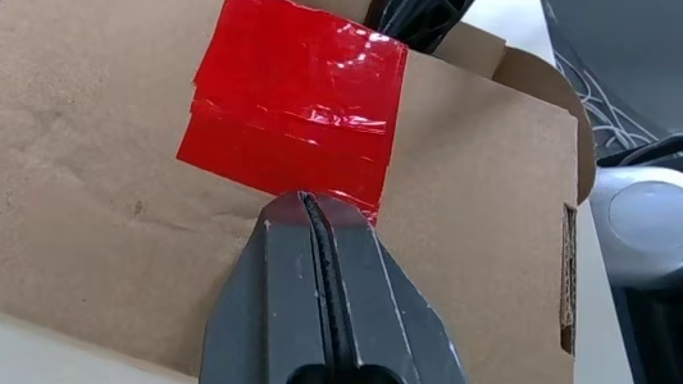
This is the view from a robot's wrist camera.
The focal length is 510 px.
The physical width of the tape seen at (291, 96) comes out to 4.8 centimeters.
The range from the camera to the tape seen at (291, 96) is 11.6 centimeters.
